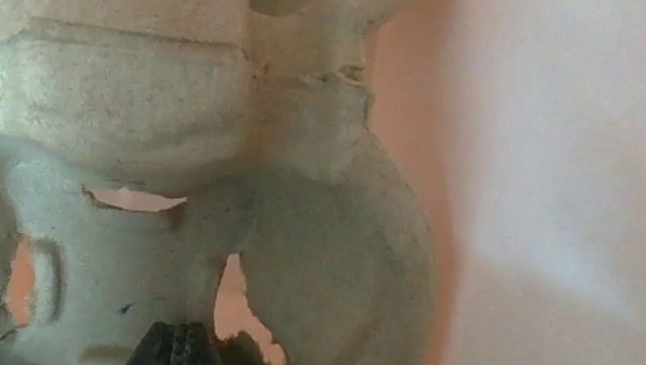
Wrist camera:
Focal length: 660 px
the spot at pixel [501, 14] camera distance = 7.6 in.
the spot at pixel [495, 38] depth (from camera) = 7.7 in.
range the spot at pixel [522, 43] to the spot at pixel [501, 14] = 0.4 in.
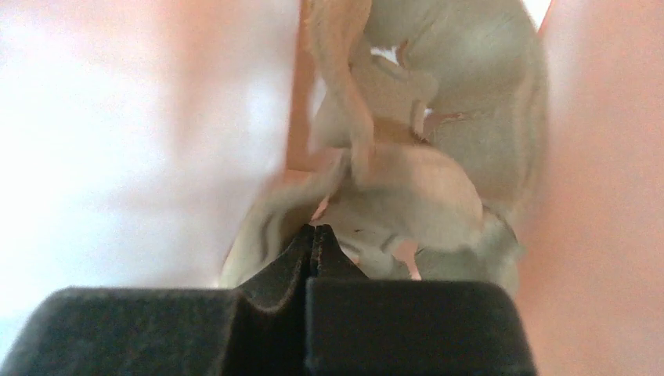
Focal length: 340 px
the spot at pixel [390, 41] camera distance = 6.0 in.
the spot at pixel [153, 179] depth (from camera) = 8.4 in.
range the spot at pixel [146, 103] to the spot at pixel [390, 41] = 5.4 in.
